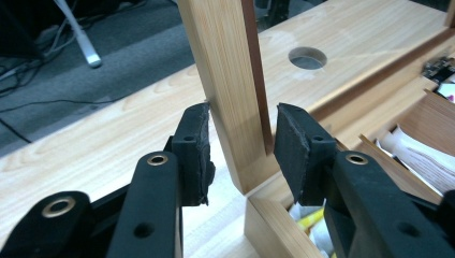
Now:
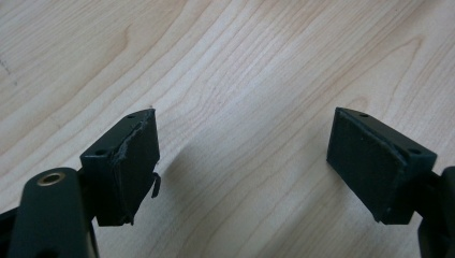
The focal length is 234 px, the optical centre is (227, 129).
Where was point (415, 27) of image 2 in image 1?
out of view
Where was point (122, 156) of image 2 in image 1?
on the gripper
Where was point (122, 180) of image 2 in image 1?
on the gripper
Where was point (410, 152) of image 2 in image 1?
on the gripper
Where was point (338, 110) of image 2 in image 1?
on the gripper
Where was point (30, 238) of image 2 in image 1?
on the gripper
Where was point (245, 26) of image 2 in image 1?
out of view
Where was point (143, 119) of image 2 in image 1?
on the gripper
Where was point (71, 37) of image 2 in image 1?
out of view
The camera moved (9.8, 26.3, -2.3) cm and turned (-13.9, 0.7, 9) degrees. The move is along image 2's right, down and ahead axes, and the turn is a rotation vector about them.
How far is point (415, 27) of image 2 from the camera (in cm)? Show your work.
Match in image 1: out of view, so can't triangulate
Depth ≈ 12.4 cm
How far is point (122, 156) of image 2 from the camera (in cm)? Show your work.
Match in image 1: it moves with the camera, so can't triangulate
Depth ≈ 6.6 cm
